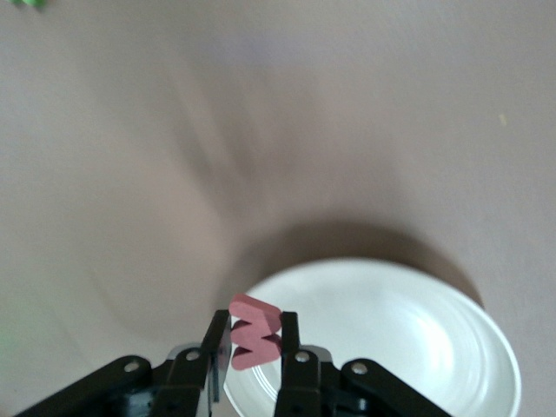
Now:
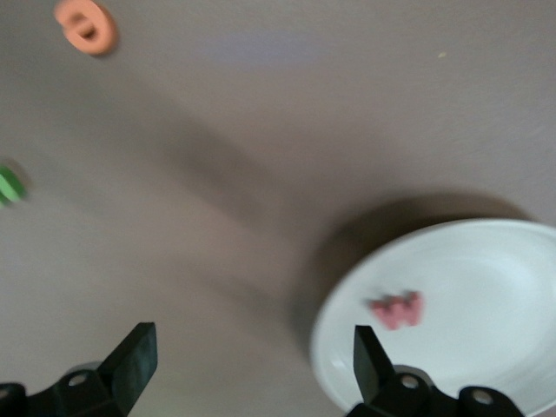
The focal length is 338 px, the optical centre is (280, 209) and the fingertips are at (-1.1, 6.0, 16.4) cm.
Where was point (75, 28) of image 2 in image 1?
out of view
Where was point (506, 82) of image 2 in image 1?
[540, 178]
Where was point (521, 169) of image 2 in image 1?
[503, 264]
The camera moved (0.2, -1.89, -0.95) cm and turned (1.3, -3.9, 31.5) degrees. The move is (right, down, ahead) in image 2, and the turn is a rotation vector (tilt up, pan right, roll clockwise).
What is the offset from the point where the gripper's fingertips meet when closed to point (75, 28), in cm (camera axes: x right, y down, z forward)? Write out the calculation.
Same point in image 1: out of view, so can't triangulate
Depth ~ 17.5 cm
Right of the camera ~ -10.8 cm
Down from the camera ~ -9.6 cm
Offset = (right, down, depth) - fingertips = (-10.8, -9.6, 17.5) - (-1.1, 6.0, 16.4) = (-9.7, -15.6, 1.1) cm
Is that point where the fingertips would close? no
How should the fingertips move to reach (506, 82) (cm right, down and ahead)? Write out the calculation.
Same point in image 1: (540, 178)
Lens distortion: small
With the camera's turn undone = (540, 178) rotated by (-1.3, 3.9, -31.5) degrees = (519, 40)
Shift in y = 40 - 82 = -42 px
Pixels from centre = 40 - 209 = -169 px
Depth = (focal length * move down - pixels from centre * move ahead) / shift = (338 * (-1.89) - (-169) * (-0.95)) / (-42) = (-638.82 - 160.55) / (-42) = -799.37 / (-42) = 19.0 cm
Right of the camera ~ 12.9 cm
Down from the camera ~ -7.3 cm
Offset = (right, down, depth) - fingertips = (12.9, -7.3, 19.0) - (-1.1, 6.0, 16.4) = (14.0, -13.3, 2.6) cm
Is that point where the fingertips would close? no
